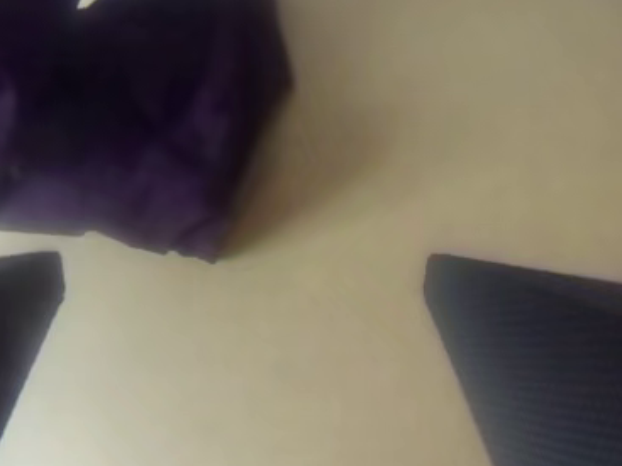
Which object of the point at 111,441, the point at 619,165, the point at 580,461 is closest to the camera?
the point at 580,461

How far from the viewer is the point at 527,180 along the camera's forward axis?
28.7 cm

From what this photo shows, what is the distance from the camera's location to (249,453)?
11.24 inches

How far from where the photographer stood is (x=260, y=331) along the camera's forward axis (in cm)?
31.2

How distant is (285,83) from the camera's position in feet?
1.220

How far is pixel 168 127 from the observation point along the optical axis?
12.61 inches

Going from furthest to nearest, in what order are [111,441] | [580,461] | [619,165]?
1. [111,441]
2. [619,165]
3. [580,461]

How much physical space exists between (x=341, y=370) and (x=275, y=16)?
0.824 ft

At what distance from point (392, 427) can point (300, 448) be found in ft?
0.152

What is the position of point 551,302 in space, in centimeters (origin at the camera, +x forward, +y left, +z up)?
(7.4, -3.2, -1.0)

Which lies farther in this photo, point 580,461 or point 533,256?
point 533,256

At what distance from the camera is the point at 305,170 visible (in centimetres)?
34.0

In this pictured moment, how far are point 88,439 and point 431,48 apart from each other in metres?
0.317

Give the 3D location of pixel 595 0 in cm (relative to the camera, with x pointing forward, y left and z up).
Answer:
(30.7, -18.0, 13.3)

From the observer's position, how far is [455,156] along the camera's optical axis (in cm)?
30.8

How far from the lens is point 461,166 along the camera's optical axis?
30.4cm

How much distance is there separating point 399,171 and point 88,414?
0.764 ft

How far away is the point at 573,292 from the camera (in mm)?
72

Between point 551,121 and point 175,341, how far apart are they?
0.242 m

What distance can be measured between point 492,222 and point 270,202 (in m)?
0.129

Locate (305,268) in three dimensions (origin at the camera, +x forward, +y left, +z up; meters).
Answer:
(0.316, 0.003, -0.019)
